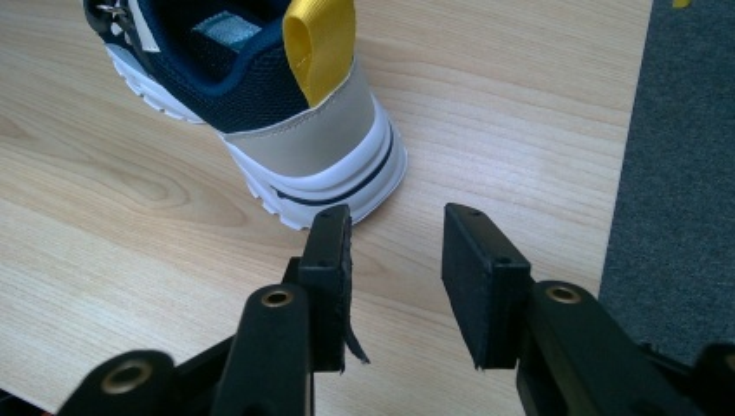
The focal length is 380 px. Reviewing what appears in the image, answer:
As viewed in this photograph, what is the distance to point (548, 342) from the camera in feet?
0.205

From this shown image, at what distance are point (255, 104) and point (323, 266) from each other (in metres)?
0.078

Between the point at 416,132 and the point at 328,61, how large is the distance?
104 mm

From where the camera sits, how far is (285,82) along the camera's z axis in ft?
0.406

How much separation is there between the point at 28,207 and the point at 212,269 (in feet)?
0.390

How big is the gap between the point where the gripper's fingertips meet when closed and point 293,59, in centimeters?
6.1

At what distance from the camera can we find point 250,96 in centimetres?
12.7

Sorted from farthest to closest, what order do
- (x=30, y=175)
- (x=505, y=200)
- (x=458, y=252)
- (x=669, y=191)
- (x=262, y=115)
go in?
1. (x=669, y=191)
2. (x=30, y=175)
3. (x=505, y=200)
4. (x=262, y=115)
5. (x=458, y=252)

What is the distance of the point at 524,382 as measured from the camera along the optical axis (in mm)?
72

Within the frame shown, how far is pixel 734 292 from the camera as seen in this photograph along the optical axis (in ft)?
2.477

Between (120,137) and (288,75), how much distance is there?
0.526 ft

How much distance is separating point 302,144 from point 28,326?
177 mm

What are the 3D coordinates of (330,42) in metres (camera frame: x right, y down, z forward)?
(-0.011, -0.049, 0.112)

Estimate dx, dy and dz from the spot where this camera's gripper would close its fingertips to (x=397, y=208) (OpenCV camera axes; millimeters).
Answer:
(8, -6, 89)

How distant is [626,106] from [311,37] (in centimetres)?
19.6

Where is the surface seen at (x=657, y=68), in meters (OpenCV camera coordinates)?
(0.717, -0.343, 0.921)

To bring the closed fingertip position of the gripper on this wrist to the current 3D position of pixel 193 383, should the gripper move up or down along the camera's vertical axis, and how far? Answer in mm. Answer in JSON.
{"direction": "down", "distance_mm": 23}

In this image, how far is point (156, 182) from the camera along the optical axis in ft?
0.701

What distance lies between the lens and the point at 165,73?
0.143m

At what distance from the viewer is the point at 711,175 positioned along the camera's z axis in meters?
0.826

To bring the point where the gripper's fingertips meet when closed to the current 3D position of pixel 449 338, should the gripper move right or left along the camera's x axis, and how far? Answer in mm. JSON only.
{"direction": "right", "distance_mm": 31}

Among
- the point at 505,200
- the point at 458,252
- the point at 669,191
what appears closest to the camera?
the point at 458,252

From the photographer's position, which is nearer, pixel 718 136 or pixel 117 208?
pixel 117 208

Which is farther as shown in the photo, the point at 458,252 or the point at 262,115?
the point at 262,115

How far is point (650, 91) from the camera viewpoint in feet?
2.962

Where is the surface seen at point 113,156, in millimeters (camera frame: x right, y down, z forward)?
(-149, -30, 221)
